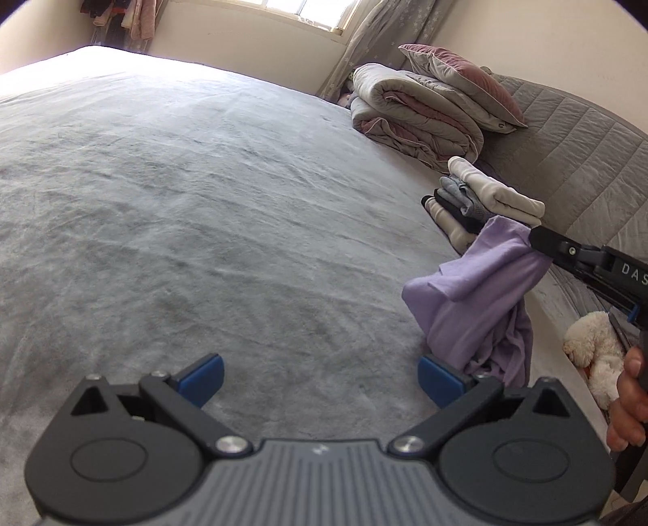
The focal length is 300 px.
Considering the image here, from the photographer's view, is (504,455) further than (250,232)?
No

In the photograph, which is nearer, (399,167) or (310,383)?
(310,383)

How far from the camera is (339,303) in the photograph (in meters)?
0.28

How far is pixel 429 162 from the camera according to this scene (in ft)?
3.31

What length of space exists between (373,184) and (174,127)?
1.278 feet

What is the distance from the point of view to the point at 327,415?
0.19 metres

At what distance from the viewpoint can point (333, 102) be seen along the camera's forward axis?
79.19 inches

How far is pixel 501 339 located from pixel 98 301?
1.019ft

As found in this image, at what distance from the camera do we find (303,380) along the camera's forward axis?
0.20 metres

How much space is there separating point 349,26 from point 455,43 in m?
0.84

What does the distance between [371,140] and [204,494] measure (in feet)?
3.48

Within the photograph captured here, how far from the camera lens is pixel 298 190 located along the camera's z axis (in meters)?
0.41

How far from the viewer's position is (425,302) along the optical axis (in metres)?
0.23

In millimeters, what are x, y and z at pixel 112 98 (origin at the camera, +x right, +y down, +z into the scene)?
(-448, -405, 444)

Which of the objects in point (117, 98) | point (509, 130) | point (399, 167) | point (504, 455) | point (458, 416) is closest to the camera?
point (504, 455)

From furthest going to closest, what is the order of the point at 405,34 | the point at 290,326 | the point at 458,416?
the point at 405,34, the point at 290,326, the point at 458,416

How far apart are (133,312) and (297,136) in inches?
22.77

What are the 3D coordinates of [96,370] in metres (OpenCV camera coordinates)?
(-0.132, 0.051, 0.138)

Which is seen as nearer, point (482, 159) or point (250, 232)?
point (250, 232)

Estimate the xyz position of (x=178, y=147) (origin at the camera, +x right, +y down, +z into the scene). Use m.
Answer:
(-0.207, -0.202, 0.376)

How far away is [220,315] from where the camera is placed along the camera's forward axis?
0.695 ft

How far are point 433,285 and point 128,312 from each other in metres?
0.22

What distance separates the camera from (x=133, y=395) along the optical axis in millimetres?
80
